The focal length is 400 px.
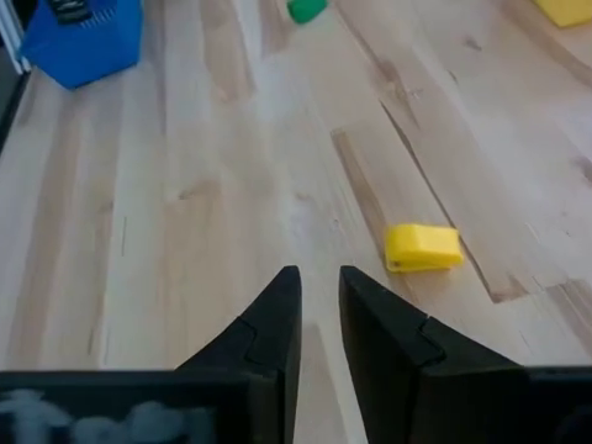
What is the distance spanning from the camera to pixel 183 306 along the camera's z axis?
0.244 metres

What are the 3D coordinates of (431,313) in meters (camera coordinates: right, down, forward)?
(0.068, 0.046, 0.203)

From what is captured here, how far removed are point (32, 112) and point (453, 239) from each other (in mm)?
456

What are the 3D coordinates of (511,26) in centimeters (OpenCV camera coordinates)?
(16.7, -15.2, 31.0)

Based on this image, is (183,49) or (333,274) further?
(183,49)

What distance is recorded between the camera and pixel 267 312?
7.7 cm

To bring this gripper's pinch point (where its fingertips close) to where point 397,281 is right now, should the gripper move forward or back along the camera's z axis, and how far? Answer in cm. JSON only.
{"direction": "forward", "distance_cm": 10.8}

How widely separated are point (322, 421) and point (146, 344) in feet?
0.373

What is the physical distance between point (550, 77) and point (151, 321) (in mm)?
307

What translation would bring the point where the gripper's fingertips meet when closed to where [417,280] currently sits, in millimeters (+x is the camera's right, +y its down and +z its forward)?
(56, 13, 105)

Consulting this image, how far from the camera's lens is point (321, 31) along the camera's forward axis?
374mm

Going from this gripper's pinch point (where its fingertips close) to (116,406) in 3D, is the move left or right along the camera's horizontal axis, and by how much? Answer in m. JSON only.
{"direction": "left", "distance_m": 0.024}

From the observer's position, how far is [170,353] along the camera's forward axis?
0.749 ft

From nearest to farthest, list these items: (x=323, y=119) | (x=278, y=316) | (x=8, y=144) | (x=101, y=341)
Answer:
(x=278, y=316), (x=101, y=341), (x=323, y=119), (x=8, y=144)

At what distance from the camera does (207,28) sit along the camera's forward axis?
0.436m

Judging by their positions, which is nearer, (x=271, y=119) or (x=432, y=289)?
(x=432, y=289)

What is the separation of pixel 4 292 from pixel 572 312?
360 millimetres

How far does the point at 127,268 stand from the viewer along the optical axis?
27.3 centimetres

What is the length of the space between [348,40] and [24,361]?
13.77 inches

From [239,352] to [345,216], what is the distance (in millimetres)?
193

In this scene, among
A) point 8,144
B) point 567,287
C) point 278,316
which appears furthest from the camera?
point 8,144

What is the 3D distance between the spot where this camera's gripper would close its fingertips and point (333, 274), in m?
0.122

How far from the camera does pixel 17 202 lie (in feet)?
1.146

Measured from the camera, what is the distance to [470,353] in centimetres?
6.3

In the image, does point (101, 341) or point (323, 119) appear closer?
point (101, 341)

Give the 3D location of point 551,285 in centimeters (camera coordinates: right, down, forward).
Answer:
(12.5, 3.1, 19.5)

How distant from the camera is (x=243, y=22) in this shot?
424 millimetres
